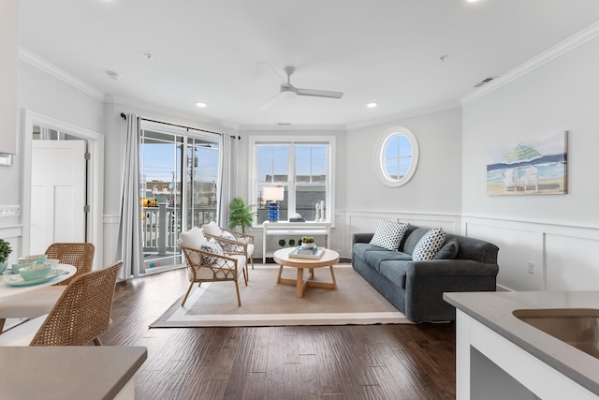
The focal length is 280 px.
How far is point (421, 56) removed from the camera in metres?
2.84

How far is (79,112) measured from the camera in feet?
11.6

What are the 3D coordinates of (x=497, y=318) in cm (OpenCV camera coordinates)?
(58, 35, 82)

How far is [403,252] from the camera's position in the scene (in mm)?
4078

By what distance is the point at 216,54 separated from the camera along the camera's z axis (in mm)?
2832

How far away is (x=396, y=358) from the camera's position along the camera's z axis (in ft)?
7.00

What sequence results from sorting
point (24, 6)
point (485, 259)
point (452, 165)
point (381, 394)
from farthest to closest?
point (452, 165)
point (485, 259)
point (24, 6)
point (381, 394)

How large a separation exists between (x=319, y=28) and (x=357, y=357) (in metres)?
2.71

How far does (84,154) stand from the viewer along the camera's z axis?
382 centimetres

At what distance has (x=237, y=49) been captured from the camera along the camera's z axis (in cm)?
273

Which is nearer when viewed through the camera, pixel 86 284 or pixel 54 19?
pixel 86 284

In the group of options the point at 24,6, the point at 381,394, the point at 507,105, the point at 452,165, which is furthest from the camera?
the point at 452,165

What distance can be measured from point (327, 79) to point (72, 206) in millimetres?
3784

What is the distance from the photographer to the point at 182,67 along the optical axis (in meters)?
3.13

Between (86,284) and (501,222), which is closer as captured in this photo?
(86,284)

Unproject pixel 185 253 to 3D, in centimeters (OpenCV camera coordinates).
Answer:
(-123, 58, 300)

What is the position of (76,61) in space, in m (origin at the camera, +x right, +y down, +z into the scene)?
(-2.41, -1.49, 2.99)

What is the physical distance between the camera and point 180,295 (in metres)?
3.43

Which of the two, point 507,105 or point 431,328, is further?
point 507,105

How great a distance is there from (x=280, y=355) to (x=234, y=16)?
273 centimetres

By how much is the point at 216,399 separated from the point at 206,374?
0.90 ft

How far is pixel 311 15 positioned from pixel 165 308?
10.5 feet

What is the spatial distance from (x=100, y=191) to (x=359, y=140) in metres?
4.35
